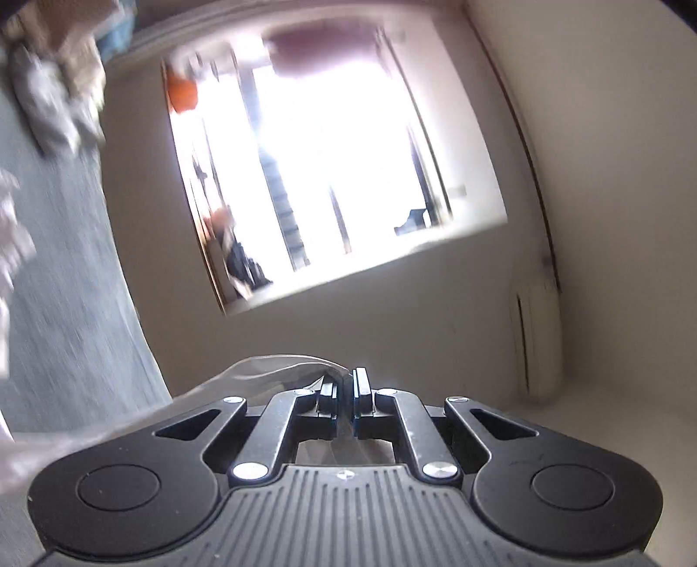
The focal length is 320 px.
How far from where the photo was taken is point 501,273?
1.686m

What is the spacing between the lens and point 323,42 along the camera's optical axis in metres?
1.552

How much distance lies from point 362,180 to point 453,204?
2.093ft

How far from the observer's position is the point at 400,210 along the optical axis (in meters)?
2.175

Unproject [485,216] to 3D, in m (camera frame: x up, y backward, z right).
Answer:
(0.503, -1.791, 0.843)

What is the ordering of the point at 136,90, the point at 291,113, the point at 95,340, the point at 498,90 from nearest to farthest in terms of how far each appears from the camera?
the point at 95,340, the point at 136,90, the point at 498,90, the point at 291,113

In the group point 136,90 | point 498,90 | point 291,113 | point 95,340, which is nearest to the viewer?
point 95,340

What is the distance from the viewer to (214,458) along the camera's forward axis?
63mm

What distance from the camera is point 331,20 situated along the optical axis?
1.456m

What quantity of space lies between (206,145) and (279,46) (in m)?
0.816

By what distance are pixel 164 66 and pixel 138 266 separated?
3.564ft

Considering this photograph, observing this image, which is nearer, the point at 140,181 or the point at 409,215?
the point at 140,181

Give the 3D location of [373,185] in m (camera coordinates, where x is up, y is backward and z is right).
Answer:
(0.789, -2.137, 0.186)

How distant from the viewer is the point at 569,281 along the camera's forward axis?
1.614 m

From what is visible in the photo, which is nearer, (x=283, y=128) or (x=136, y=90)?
(x=136, y=90)

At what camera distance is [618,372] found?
1.413m

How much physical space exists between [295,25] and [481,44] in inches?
46.38

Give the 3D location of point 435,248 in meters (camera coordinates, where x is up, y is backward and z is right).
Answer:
(0.266, -1.615, 0.461)

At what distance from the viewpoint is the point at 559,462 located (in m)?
0.053

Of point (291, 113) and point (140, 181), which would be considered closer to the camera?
point (140, 181)

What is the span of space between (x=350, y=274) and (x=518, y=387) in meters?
1.299

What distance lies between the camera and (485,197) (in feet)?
5.712

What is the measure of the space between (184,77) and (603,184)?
2.331 meters
